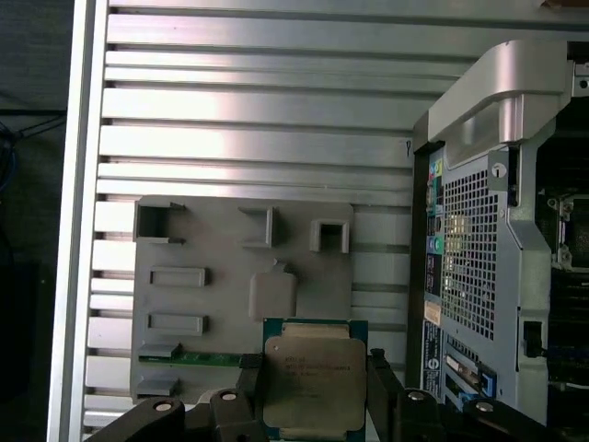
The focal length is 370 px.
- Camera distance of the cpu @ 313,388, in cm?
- ~15cm.
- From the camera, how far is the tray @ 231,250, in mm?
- ~367mm.
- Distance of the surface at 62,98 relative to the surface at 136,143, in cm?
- ~116cm.
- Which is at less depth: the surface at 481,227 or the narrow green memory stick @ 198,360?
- The surface at 481,227.
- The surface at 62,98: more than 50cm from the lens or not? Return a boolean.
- True
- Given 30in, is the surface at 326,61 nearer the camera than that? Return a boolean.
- True
